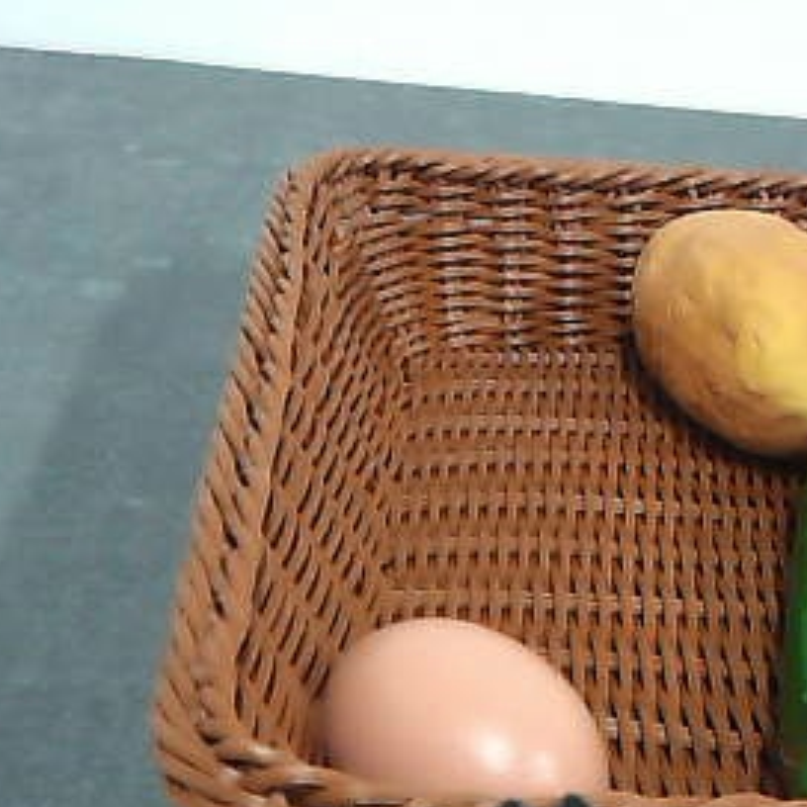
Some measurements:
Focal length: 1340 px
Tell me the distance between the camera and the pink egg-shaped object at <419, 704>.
About 24.0 cm
